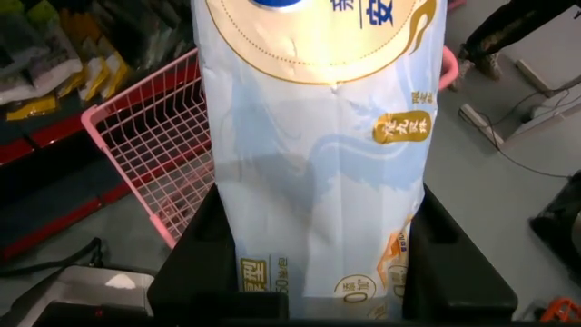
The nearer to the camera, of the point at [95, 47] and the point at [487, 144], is the point at [95, 47].
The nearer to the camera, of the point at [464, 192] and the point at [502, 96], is the point at [464, 192].
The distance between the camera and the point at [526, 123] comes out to 6 feet.
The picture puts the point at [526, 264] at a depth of 5 feet.
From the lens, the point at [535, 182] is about 5 feet away.
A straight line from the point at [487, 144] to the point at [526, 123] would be 1 foot long.
